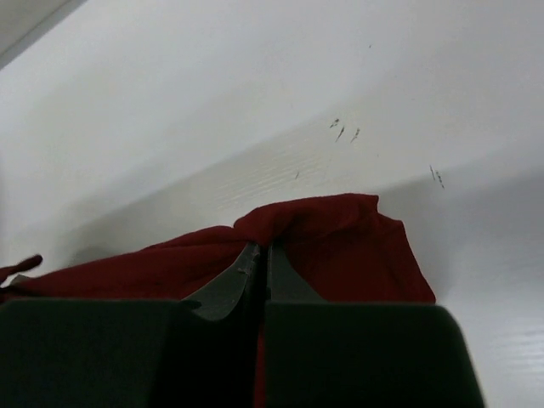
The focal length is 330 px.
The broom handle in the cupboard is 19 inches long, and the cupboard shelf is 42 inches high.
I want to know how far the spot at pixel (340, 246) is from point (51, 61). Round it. 49 centimetres
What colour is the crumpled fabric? Dark red
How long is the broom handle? 19 inches
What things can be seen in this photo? A dark red cloth and the dark gripper fingers are seen over a pale surface with a few small dark marks.
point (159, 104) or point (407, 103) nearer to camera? Point (407, 103)
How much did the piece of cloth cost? Can't tell from the photo
